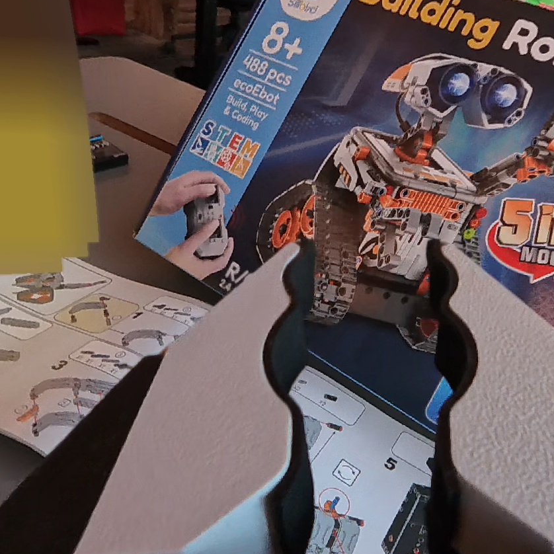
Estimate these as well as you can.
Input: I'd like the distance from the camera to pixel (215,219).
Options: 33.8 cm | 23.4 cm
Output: 33.8 cm
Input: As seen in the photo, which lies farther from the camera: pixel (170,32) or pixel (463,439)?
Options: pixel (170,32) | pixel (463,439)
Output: pixel (170,32)
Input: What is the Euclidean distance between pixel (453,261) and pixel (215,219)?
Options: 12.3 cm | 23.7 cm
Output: 23.7 cm
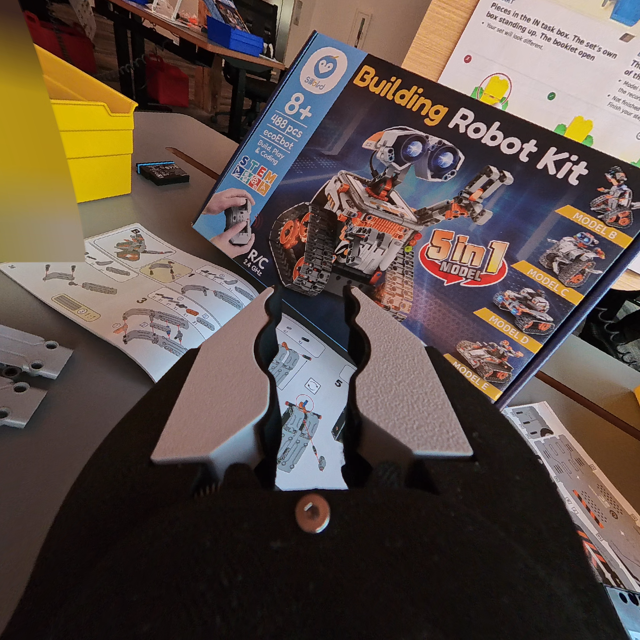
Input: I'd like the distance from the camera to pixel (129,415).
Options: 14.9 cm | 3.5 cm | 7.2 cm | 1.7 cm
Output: 7.2 cm
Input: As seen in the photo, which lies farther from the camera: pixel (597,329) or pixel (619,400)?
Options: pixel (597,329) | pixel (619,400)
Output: pixel (597,329)
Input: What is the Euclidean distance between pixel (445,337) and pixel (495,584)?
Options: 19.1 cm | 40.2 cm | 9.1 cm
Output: 19.1 cm
